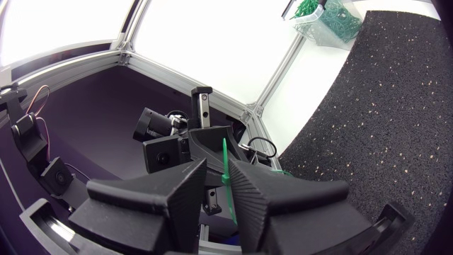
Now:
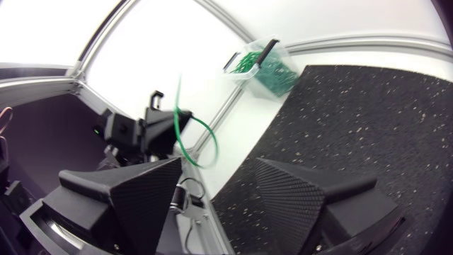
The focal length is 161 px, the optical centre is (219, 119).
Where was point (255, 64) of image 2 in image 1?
[319, 5]
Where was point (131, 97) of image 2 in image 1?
[186, 56]
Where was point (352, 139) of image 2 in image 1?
[424, 92]
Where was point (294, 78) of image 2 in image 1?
[358, 24]
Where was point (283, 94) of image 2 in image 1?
[349, 40]
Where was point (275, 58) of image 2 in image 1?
[336, 3]
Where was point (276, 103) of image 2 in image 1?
[342, 49]
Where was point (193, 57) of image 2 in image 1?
[246, 8]
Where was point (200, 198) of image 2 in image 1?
[269, 157]
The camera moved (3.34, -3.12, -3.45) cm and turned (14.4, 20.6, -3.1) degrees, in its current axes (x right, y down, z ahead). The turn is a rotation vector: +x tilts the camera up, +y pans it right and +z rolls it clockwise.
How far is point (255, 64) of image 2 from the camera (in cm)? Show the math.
Match in image 1: (319, 5)
Lens distortion: too large to triangulate
Estimated depth ≈ 42.1 cm
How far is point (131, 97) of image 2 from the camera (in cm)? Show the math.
Match in image 1: (186, 56)
Lens distortion: too large to triangulate
Estimated depth ≈ 70.8 cm
